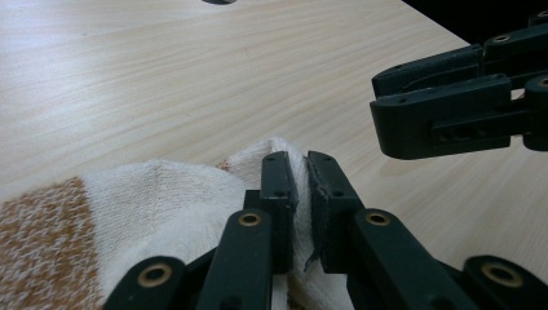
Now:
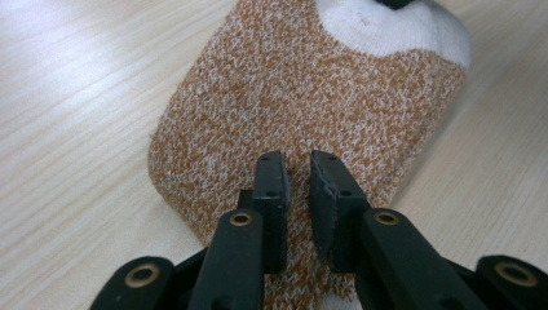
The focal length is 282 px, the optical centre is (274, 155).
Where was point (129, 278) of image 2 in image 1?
on the gripper
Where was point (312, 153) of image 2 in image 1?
moved
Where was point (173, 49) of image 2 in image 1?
[75, 173]
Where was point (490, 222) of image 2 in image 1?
out of view
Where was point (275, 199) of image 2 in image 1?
on the gripper
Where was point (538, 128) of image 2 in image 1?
out of view
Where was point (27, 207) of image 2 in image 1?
out of view
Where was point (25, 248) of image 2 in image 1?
out of view
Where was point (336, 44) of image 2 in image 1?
hidden
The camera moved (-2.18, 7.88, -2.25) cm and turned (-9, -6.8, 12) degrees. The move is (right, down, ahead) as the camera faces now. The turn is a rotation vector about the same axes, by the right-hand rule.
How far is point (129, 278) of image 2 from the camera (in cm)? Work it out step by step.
Match in image 1: it moves with the camera, so can't triangulate
Depth by eye ≈ 5.5 cm
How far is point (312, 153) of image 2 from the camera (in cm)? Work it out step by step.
Match in image 1: it moved, so can't triangulate
Depth by eye ≈ 9.7 cm
